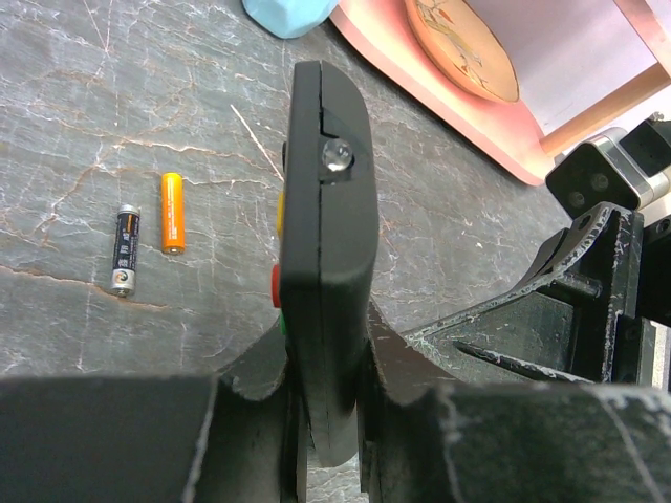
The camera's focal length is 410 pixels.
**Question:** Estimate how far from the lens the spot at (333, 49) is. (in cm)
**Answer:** 38.4cm.

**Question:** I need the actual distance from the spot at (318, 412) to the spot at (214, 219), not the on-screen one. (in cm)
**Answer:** Close to 15.8cm.

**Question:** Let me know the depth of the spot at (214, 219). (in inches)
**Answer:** Depth: 8.9in.

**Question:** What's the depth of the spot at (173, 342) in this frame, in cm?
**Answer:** 18.5cm.

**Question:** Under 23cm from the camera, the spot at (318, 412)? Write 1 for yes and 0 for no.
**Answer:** 1

